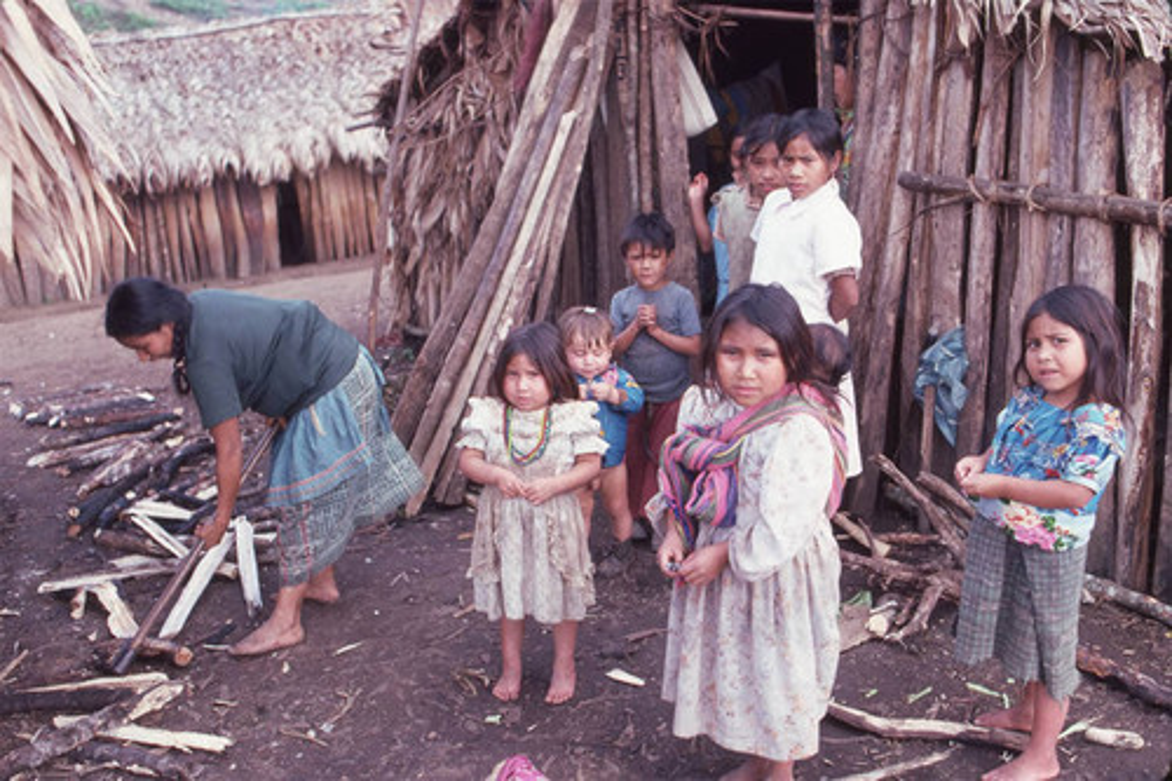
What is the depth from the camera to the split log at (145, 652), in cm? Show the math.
Edges: (93, 655), (193, 652)
Physical size across the view ≈ 39.6 cm
Size in pixels = √((193 - 93)² + (655 - 652)²) = 100 px
Focal length ≈ 960 px
Depth = focal length · physical size / size in pixels = 960 · 39.6 / 100 = 380.2 cm
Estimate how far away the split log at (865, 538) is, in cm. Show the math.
Edges: (833, 516), (887, 556)
Physical size across the view ≈ 31.3 cm
Size in pixels = √((887 - 833)² + (556 - 516)²) = 67 px
Depth = focal length · physical size / size in pixels = 960 · 31.3 / 67 = 448.5 cm
